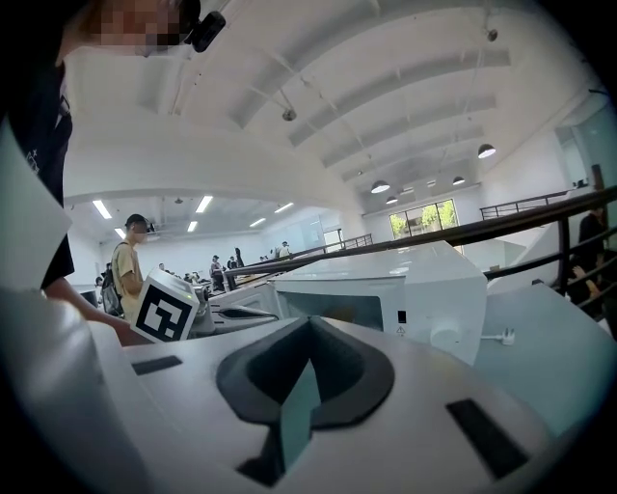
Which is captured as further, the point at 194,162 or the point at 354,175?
the point at 354,175

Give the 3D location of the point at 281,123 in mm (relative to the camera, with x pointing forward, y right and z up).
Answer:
(2598, -634, 2674)

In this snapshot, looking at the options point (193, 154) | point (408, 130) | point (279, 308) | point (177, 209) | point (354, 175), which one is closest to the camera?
point (279, 308)

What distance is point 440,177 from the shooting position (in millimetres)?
4106

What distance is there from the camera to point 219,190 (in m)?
1.935

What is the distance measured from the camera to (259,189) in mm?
2549

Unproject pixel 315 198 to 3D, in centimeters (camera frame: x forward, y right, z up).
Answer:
(387.7, 13.0, 129.0)

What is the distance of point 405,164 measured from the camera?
446.3cm

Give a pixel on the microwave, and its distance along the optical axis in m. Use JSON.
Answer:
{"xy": [424, 285], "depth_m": 0.140}

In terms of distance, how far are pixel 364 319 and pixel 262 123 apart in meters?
3.586

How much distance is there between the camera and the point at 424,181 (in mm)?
4443

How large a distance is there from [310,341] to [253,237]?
591.8 centimetres

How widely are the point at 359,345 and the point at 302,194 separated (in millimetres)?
3691

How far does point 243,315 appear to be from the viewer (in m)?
0.212

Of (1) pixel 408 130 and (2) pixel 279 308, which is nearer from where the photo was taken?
(2) pixel 279 308

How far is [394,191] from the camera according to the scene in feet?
17.172

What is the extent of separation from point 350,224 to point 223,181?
182.94 inches

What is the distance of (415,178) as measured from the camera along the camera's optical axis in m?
4.572
